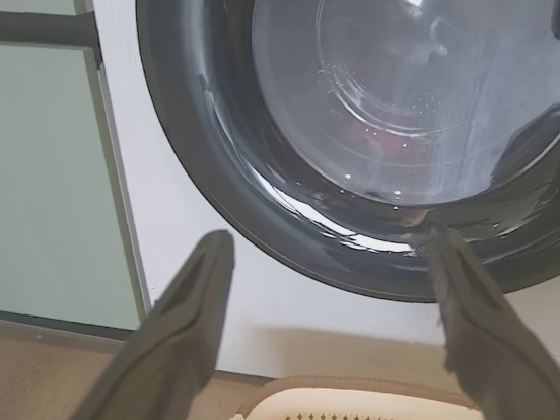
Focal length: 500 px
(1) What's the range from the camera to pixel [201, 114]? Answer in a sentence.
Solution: Looking through the camera, pixel [201, 114] is about 0.475 m away.
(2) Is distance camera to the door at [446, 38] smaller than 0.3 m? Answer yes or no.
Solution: no
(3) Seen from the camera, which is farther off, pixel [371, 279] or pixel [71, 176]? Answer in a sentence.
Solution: Depth comparison of pixel [371, 279] and pixel [71, 176]: the farther is pixel [71, 176].
